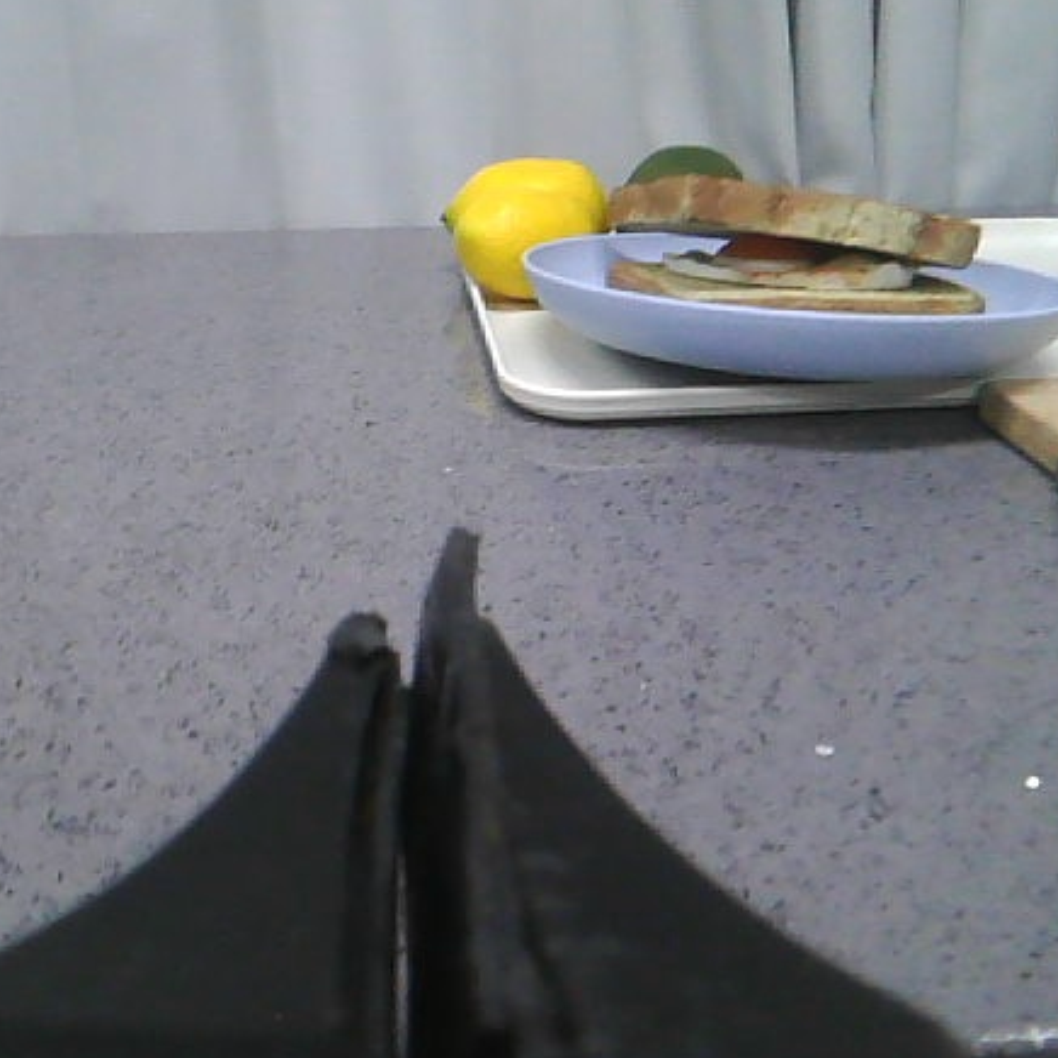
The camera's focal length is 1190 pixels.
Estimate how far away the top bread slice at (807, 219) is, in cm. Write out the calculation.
Physical span ≈ 15.4 cm
Opposite edges: (612, 195), (976, 240)
Apparent span = √((976 - 612)² + (240 - 195)²) = 367 px
Distance = focal length · physical span / apparent span = 1190 · 15.4 / 367 = 49.9 cm
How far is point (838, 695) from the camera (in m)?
0.29
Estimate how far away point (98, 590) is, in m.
0.35
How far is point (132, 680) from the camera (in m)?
0.31
